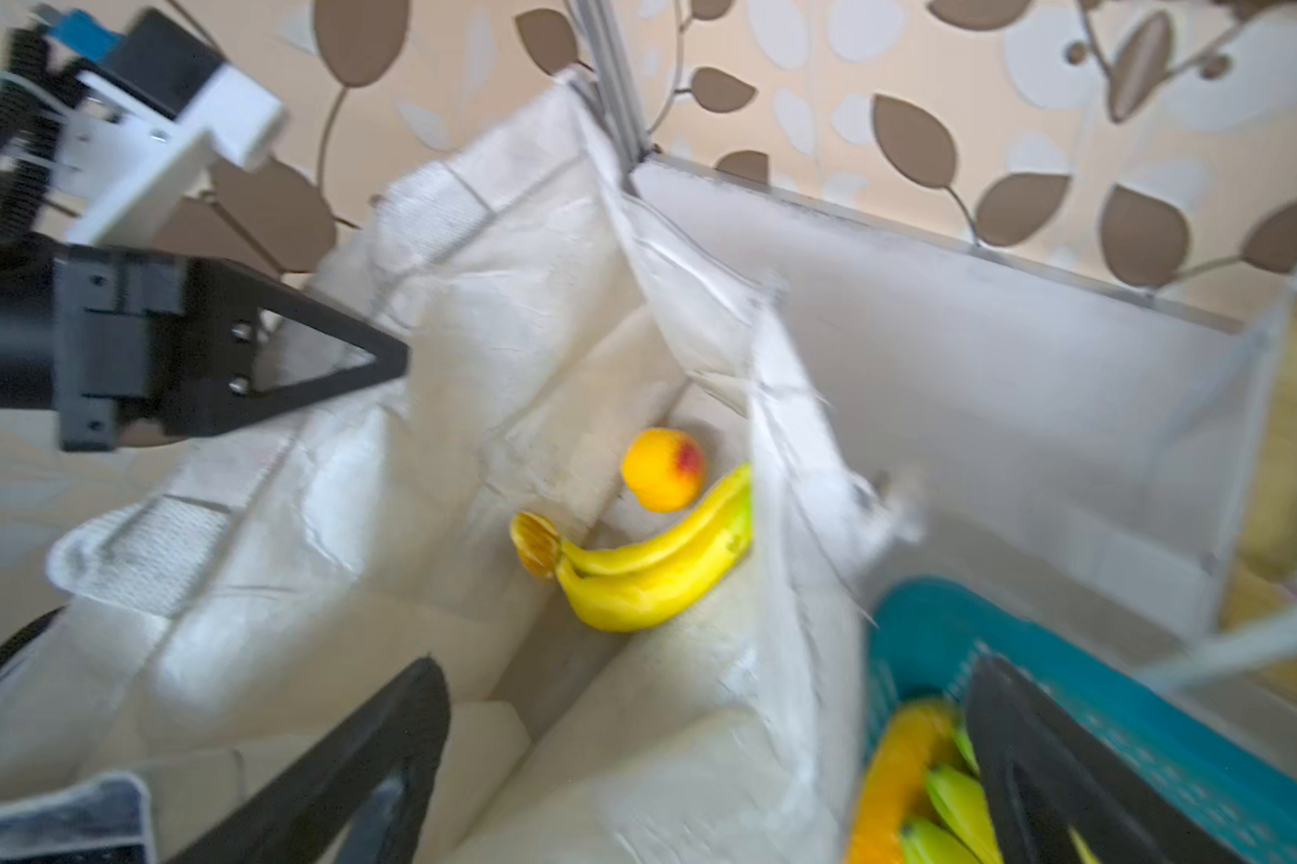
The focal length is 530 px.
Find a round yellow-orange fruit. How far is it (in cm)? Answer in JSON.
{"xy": [667, 461], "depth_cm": 40.7}
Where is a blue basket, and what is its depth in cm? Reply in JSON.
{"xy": [1274, 821], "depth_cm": 21.7}
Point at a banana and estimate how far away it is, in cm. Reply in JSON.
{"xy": [541, 543], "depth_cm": 35.6}
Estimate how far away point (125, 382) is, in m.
0.19
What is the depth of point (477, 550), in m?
0.35
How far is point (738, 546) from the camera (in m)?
0.38
